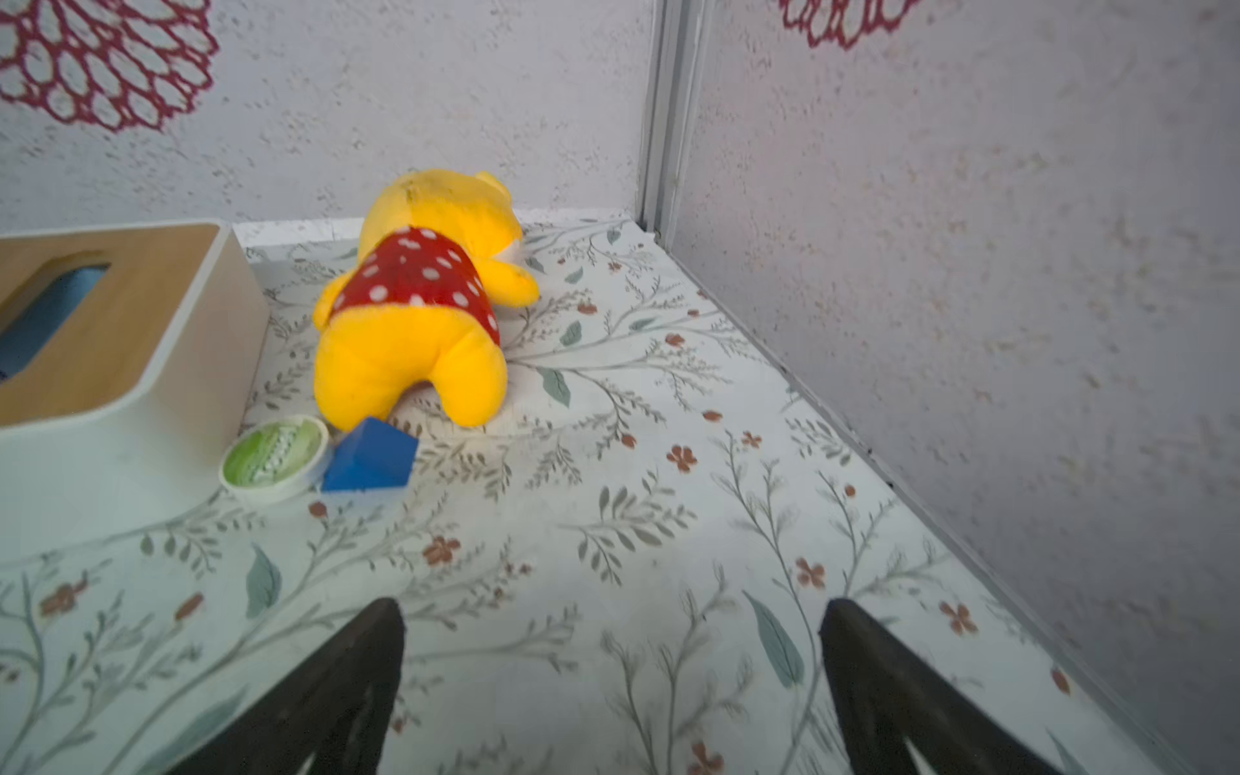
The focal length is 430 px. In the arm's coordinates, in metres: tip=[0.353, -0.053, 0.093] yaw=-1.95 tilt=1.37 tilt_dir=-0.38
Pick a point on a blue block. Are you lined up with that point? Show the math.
Blue block: pixel (372, 464)
Where the gripper would land if it went straight down: (605, 752)
Gap right in the image ≈ -0.120 m
Gap up in the image ≈ 0.101 m
Image right, in the arm's axes = (cos(yaw), sin(yaw)) = (cos(-1.95), sin(-1.95)) = (-0.370, -0.929)
Image up, in the arm's axes = (-sin(yaw), cos(yaw)) = (0.929, -0.370)
Move = gap right · image right + gap up · image up = -0.120 · (-0.370, -0.929) + 0.101 · (0.929, -0.370) = (0.138, 0.074) m
New position = tip + move = (0.353, -0.053) + (0.138, 0.074) = (0.491, 0.021) m
Distance to move = √(0.138² + 0.074²) = 0.157 m
Lined up (within 0.02 m)? 0.157 ≥ 0.02, so no
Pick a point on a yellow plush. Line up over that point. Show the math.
Yellow plush: pixel (407, 324)
Where the gripper would land if it went straight down: (605, 752)
Gap right in the image ≈ -0.105 m
Gap up in the image ≈ 0.143 m
Image right, in the arm's axes = (cos(yaw), sin(yaw)) = (cos(-1.95), sin(-1.95)) = (-0.370, -0.929)
Image up, in the arm's axes = (-sin(yaw), cos(yaw)) = (0.929, -0.370)
Move = gap right · image right + gap up · image up = -0.105 · (-0.370, -0.929) + 0.143 · (0.929, -0.370) = (0.172, 0.045) m
New position = tip + move = (0.353, -0.053) + (0.172, 0.045) = (0.525, -0.008) m
Distance to move = √(0.172² + 0.045²) = 0.178 m
Already lined up (within 0.02 m)? 0.178 ≥ 0.02, so no
